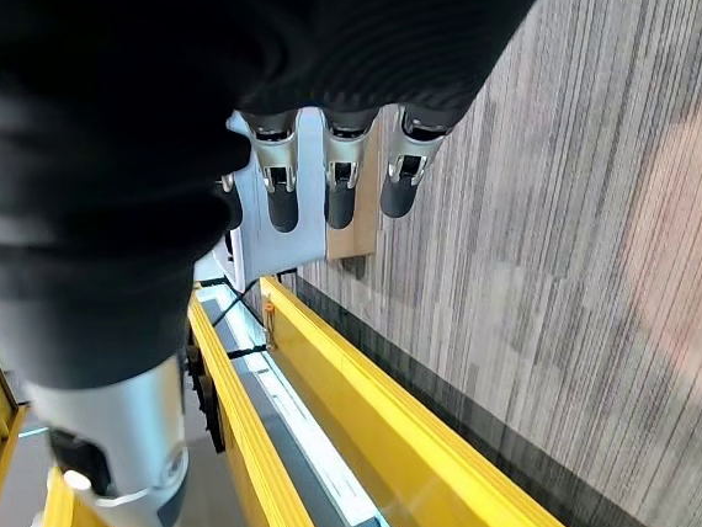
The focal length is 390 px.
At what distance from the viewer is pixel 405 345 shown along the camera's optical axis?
3.577 feet

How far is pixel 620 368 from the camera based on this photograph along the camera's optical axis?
0.62 m

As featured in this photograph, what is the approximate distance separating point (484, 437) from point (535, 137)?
64.5cm

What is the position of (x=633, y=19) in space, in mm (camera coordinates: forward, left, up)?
(524, -343, 298)

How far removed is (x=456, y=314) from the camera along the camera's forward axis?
89.5cm

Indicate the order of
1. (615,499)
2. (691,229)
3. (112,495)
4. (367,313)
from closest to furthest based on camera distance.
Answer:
(112,495) → (691,229) → (615,499) → (367,313)

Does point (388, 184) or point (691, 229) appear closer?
point (388, 184)

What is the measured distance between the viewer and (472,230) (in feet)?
2.67

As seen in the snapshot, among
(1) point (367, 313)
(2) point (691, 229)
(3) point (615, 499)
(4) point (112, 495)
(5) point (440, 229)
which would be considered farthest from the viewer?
(1) point (367, 313)

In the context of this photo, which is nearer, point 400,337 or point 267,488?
point 267,488

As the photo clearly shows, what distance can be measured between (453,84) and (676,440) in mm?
710

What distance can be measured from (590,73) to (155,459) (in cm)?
69.1

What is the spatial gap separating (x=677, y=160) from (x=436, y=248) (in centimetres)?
45.2

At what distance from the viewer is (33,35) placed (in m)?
0.04

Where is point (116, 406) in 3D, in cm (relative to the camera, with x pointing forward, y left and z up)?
(5.9, 3.8, -2.4)

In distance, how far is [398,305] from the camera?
3.555 ft

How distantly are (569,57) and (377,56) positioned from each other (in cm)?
65.9

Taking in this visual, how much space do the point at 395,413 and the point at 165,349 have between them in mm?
820

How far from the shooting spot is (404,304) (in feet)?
3.47

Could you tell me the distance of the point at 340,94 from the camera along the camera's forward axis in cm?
7.5

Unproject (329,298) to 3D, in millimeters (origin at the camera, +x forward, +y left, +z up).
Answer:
(1470, 83, -135)

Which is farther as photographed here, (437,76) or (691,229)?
(691,229)

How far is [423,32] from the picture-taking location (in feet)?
0.21
